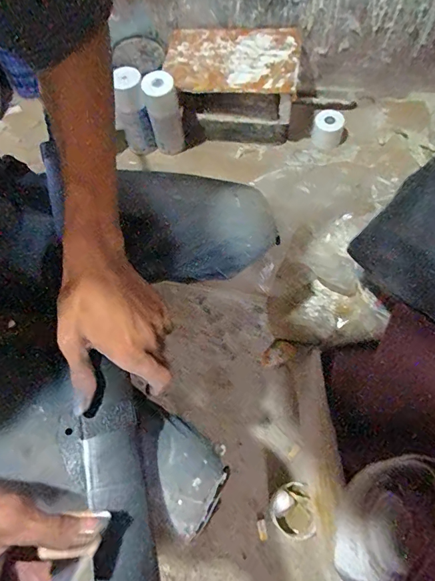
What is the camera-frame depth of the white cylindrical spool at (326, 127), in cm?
85.2
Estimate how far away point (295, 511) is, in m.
0.523
